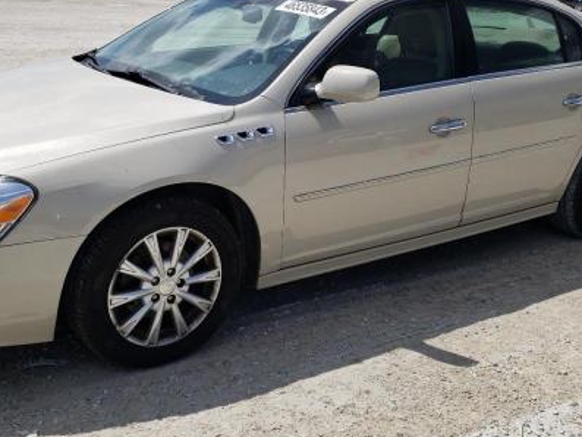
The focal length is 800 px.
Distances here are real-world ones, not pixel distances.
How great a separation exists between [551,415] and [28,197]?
7.30 feet

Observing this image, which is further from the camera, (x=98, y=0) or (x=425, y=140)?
(x=98, y=0)

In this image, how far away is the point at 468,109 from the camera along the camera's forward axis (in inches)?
168

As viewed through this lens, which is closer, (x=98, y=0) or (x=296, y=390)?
(x=296, y=390)

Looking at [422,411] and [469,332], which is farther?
[469,332]

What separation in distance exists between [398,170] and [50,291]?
1.82 m

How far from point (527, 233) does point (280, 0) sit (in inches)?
93.7

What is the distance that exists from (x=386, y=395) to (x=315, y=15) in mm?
1854

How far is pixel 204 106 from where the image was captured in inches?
138

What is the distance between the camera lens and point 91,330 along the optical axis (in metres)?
3.21

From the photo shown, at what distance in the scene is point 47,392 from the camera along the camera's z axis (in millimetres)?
3229

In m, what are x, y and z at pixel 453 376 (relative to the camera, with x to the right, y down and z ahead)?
(0.70, 0.68, 3.57)

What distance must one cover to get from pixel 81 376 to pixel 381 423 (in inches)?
49.4

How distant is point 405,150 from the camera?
4.02 meters

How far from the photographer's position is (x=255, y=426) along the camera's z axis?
3105 millimetres

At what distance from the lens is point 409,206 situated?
163 inches

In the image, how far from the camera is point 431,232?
437 cm

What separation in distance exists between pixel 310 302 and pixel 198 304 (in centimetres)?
88

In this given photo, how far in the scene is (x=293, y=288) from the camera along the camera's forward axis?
14.3 feet

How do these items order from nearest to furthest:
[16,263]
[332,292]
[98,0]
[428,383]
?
1. [16,263]
2. [428,383]
3. [332,292]
4. [98,0]

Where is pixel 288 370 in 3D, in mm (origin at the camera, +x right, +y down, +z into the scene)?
(-15, 658, 3520)

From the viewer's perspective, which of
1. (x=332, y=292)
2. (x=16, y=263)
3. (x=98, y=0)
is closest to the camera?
(x=16, y=263)

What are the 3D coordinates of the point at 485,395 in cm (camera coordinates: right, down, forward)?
(80, 73, 342)
